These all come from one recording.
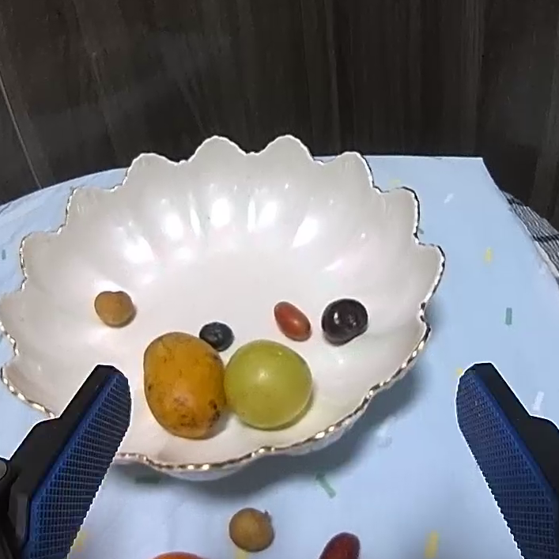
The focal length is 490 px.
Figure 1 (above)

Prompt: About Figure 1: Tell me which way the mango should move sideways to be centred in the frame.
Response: right

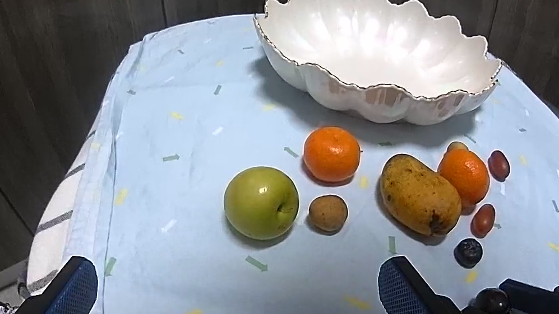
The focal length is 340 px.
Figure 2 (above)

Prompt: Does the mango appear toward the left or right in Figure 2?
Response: right

